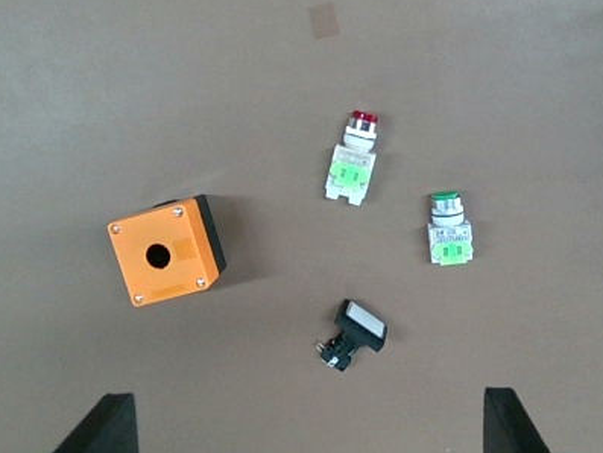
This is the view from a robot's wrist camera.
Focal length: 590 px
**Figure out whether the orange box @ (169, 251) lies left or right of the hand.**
left

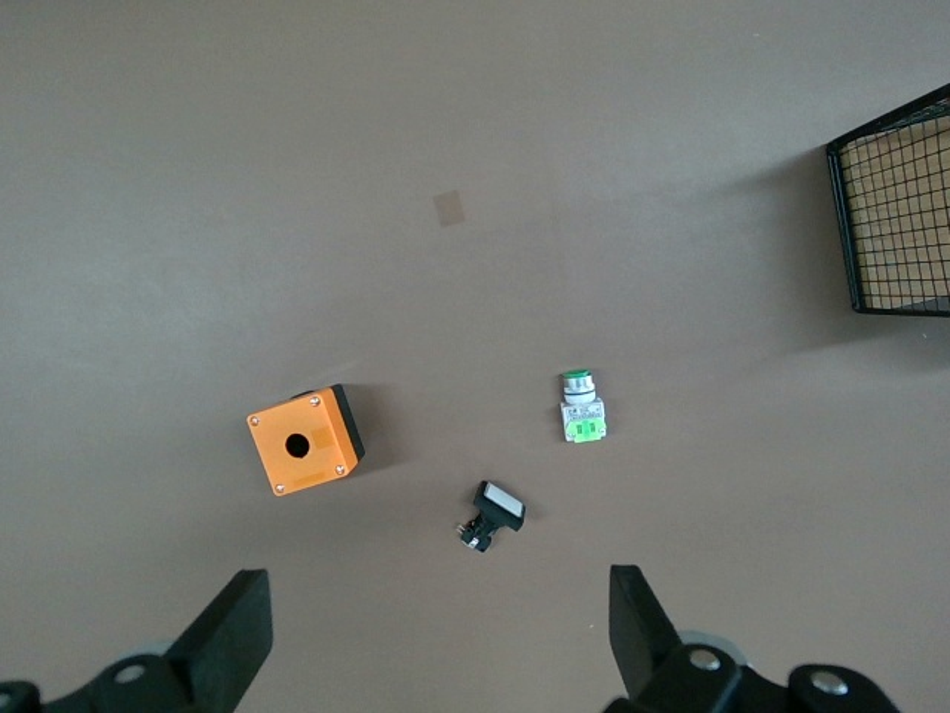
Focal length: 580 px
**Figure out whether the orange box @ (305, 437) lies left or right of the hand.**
left

